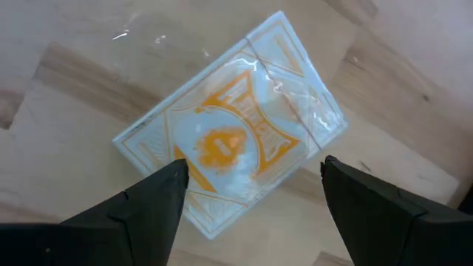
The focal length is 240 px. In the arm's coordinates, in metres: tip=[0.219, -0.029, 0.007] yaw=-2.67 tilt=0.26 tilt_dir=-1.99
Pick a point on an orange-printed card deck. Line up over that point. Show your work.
Orange-printed card deck: pixel (230, 140)
Going straight down, the gripper lands at: (252, 164)
Offset right in the picture ≈ -0.011 m
Offset up in the picture ≈ 0.012 m
Picture right, in the arm's axes = (cos(yaw), sin(yaw)) = (cos(-2.67), sin(-2.67)) = (-0.891, -0.454)
Picture up, in the arm's axes = (-sin(yaw), cos(yaw)) = (0.454, -0.891)
Move = offset right × picture right + offset up × picture up = -0.011 × (-0.891, -0.454) + 0.012 × (0.454, -0.891) = (0.015, -0.006) m
New position = tip + move = (0.219, -0.029) + (0.015, -0.006) = (0.234, -0.035) m
Distance to move = √(0.015² + (-0.006)²) = 0.016 m
Lined up before the move (within 0.02 m)? 0.016 < 0.02, so yes
